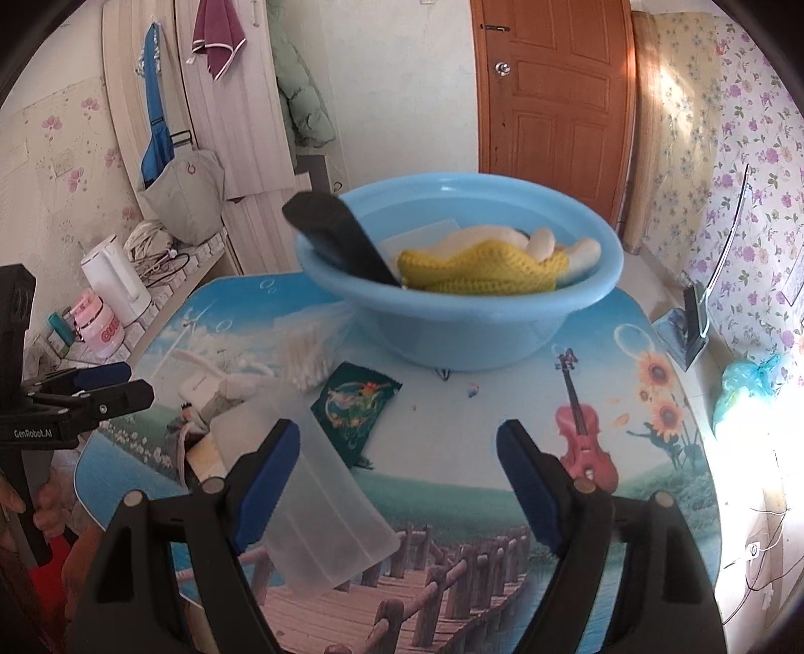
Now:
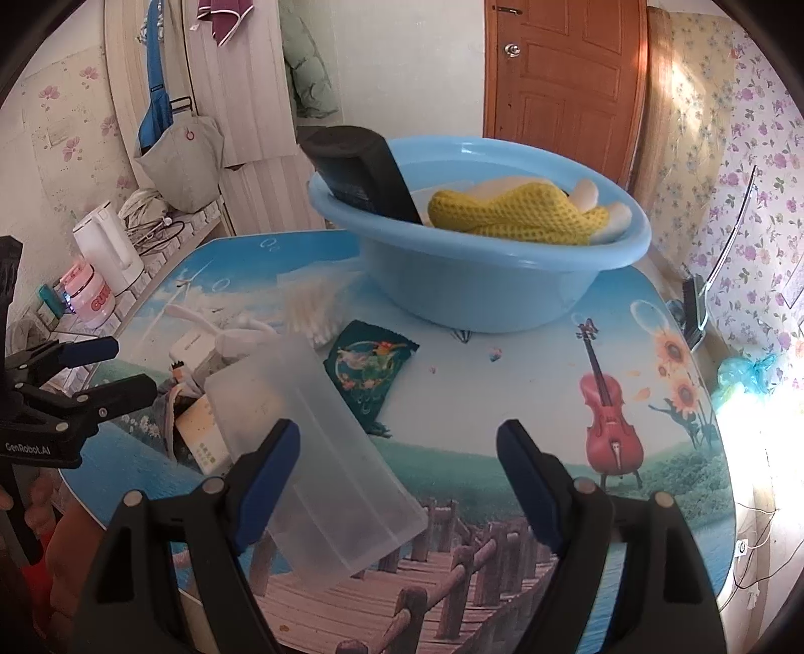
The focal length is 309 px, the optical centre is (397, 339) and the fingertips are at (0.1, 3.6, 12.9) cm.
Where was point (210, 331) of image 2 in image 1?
[214, 374]
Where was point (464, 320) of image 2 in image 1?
[443, 360]
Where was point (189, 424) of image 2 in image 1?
[198, 457]
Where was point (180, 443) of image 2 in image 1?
[190, 474]
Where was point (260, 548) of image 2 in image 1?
[259, 564]
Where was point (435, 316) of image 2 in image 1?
[417, 357]
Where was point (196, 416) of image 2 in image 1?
[203, 451]
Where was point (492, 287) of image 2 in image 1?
[461, 334]
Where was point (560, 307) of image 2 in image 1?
[538, 340]
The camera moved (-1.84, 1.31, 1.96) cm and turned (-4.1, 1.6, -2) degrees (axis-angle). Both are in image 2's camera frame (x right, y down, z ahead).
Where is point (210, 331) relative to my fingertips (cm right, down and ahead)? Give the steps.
In image 1: (214, 374)
Lens distortion: too large to triangulate
Estimated depth ≈ 19.1 cm
Right of the camera ≈ -13.4 cm
Down from the camera ≈ -0.6 cm
From the fingertips = (right, down, depth) − fingertips = (-13.4, -0.6, 19.1) − (0.1, 3.6, 12.9) = (-13.5, -4.2, 6.2) cm
Is that point where the fingertips would close? no
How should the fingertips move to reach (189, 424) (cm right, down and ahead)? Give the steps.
In image 1: (198, 457)
Lens distortion: too large to triangulate
Estimated depth ≈ 14.5 cm
Right of the camera ≈ -12.1 cm
Down from the camera ≈ 4.9 cm
From the fingertips = (right, down, depth) − fingertips = (-12.1, 4.9, 14.5) − (0.1, 3.6, 12.9) = (-12.2, 1.3, 1.6) cm
Is that point where the fingertips would close? no
